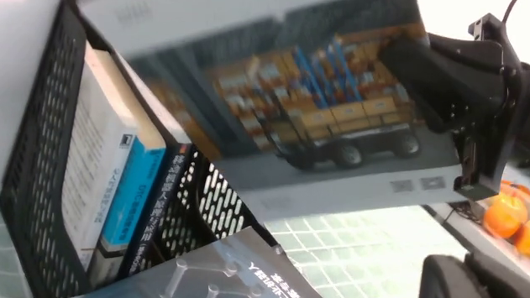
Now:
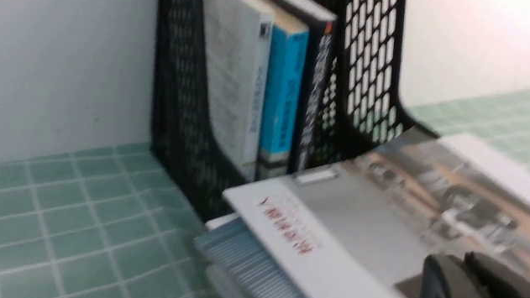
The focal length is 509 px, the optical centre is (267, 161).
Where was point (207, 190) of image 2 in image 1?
[43, 259]
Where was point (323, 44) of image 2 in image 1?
[177, 161]
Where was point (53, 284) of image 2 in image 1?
out of view
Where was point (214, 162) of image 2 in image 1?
[56, 236]
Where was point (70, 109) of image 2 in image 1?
out of view
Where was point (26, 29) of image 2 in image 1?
out of view
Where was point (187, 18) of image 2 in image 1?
[62, 94]
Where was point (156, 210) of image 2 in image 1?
out of view
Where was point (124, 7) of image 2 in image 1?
[2, 63]
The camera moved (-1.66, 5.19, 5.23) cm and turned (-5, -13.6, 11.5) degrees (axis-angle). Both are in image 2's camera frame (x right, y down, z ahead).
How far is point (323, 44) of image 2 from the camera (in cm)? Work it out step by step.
Same point in image 1: (177, 161)
Lens distortion: small
With the camera's turn undone = (177, 161) rotated by (5, 13.6, -11.5) degrees = (295, 123)
Parallax in y = 123 - 44 = 79 px
Pixels from centre = 123 - 161 = -38 px
Depth = (focal length * move down - pixels from centre * move ahead) / parallax = (509 * 5.19 - (-38) * 5.23) / 79 = (2641.71 - (-198.74)) / 79 = 2840.45 / 79 = 36.0 cm
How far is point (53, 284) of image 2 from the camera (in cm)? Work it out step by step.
Same point in image 1: out of view, so can't triangulate
Depth ≈ 44.5 cm
